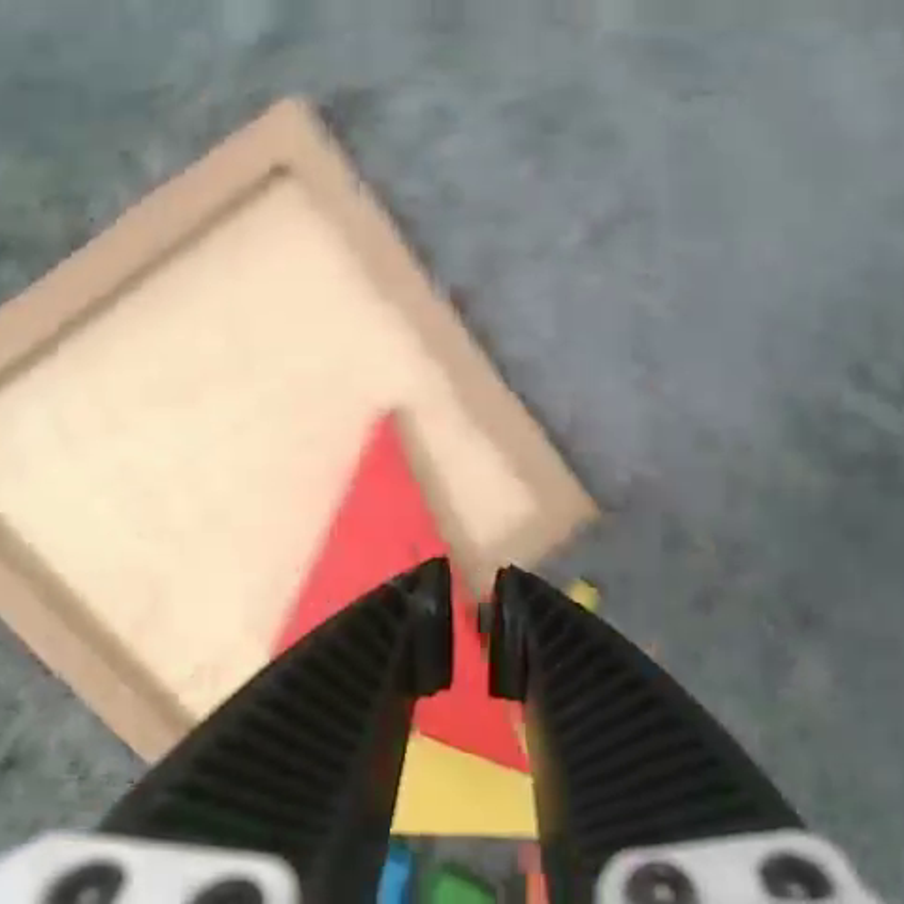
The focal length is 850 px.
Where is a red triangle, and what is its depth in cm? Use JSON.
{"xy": [383, 532], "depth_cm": 20.5}
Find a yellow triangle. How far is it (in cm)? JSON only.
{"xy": [454, 791], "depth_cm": 22.2}
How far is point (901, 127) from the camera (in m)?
0.23
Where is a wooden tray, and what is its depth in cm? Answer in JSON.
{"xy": [136, 443], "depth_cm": 19.8}
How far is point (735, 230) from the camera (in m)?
0.22
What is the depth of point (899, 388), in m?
0.23
